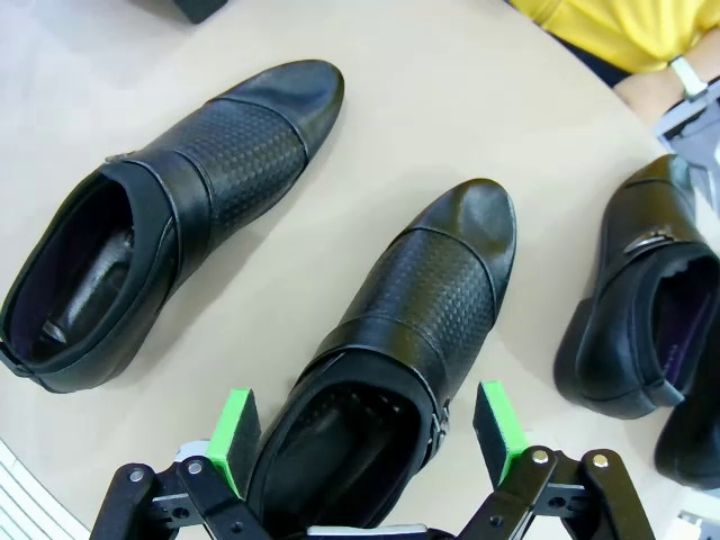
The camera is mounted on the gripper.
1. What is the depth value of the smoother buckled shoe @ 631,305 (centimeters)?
22.4 centimetres
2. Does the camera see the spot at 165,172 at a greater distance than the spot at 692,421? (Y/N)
N
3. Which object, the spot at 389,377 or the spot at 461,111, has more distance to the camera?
The spot at 461,111
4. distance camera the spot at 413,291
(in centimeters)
21.0 centimetres
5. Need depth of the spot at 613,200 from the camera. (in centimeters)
30.6 centimetres
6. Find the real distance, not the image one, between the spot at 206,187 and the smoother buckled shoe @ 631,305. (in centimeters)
26.4 centimetres
